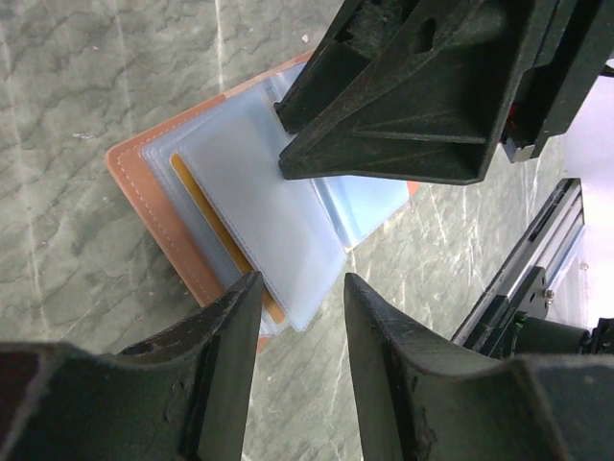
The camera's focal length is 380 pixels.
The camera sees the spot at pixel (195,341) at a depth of 8 cm.
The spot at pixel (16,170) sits 12 cm from the camera.
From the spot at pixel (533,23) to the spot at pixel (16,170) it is 15 cm.
